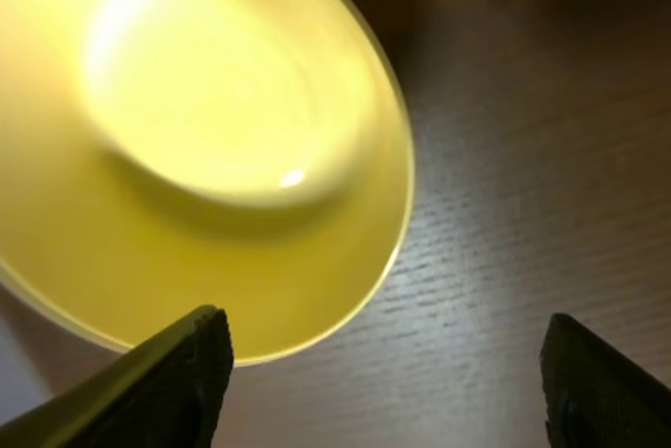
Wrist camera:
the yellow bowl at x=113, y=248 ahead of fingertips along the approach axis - 5 cm
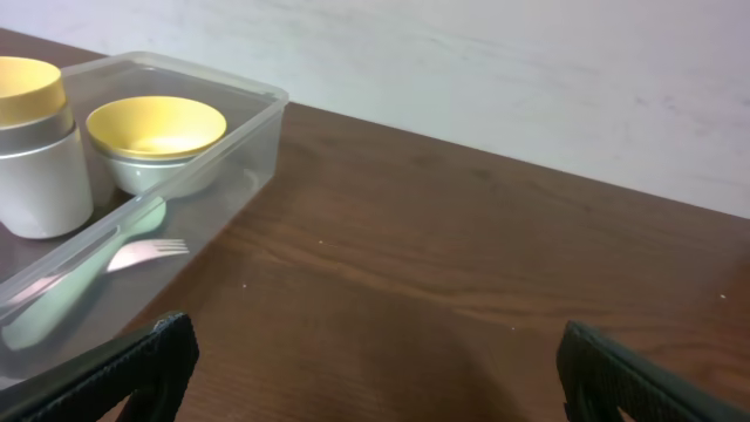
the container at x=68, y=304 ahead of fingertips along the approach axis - 9 cm
